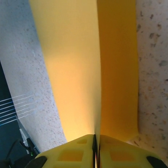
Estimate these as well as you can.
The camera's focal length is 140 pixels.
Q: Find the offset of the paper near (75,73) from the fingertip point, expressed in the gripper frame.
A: Shift 1.6 centimeters to the left, 3.4 centimeters up and 3.7 centimeters forward.
